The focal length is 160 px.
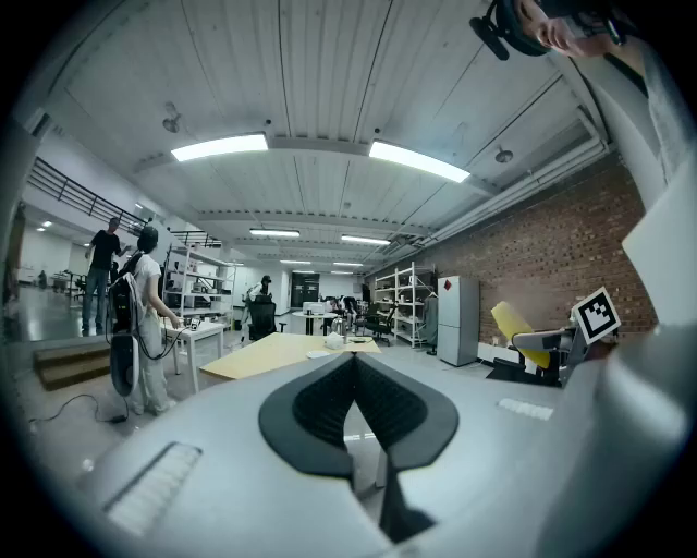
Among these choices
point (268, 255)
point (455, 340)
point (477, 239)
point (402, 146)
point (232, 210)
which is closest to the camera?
point (402, 146)

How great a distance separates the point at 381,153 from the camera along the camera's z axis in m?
1.33

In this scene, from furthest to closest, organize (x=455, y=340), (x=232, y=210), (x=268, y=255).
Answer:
1. (x=268, y=255)
2. (x=232, y=210)
3. (x=455, y=340)

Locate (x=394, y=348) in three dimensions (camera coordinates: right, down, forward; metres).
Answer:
(0.994, 1.662, 3.387)

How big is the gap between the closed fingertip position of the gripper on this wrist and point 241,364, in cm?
97.1

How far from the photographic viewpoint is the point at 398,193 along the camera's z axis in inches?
99.78

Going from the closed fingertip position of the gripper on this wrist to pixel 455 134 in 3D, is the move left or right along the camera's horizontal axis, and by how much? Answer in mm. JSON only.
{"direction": "right", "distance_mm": 1140}

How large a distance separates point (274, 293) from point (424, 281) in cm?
468.9

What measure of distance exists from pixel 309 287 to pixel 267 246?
74.87 inches

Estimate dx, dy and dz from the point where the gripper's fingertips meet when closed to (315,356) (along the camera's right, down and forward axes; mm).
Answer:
(-225, 469, 838)

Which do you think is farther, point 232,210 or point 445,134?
point 232,210

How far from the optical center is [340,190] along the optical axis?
2527 millimetres

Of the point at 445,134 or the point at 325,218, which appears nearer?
the point at 445,134

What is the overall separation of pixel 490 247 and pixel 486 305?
98.8 centimetres

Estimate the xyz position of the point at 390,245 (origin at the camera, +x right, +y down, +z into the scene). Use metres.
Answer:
(1.191, -0.821, 4.712)

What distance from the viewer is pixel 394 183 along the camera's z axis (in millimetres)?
2297

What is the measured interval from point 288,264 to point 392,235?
347.5 centimetres

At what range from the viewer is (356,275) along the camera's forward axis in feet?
19.64

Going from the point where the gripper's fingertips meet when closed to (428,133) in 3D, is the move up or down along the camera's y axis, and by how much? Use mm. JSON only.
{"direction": "up", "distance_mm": 1560}

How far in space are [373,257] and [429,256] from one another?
6.239 ft

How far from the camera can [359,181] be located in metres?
2.29

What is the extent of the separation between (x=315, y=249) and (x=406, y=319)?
3.35 meters

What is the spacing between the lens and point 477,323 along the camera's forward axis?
7.629 feet

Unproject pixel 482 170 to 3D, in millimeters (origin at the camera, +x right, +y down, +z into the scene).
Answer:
(1849, -1435, 1678)

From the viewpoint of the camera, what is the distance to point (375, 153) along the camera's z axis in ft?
4.42

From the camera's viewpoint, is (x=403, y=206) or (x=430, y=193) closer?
(x=430, y=193)

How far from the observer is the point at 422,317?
3.86m
